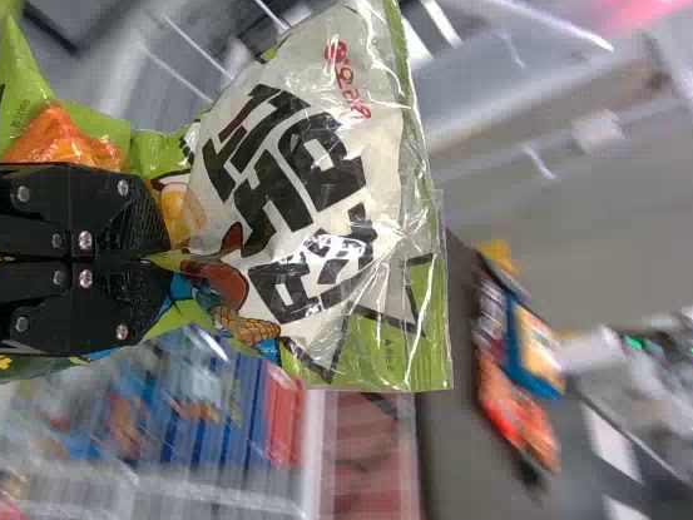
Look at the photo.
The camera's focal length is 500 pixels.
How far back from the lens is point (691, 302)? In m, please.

It's roughly 1.831 metres from the lens.

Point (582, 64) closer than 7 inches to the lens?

no

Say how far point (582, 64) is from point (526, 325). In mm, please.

Somewhere around 1063 millimetres.

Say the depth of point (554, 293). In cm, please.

About 180.6 centimetres from the camera.

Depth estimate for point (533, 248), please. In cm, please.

I'd say 161.4 centimetres.

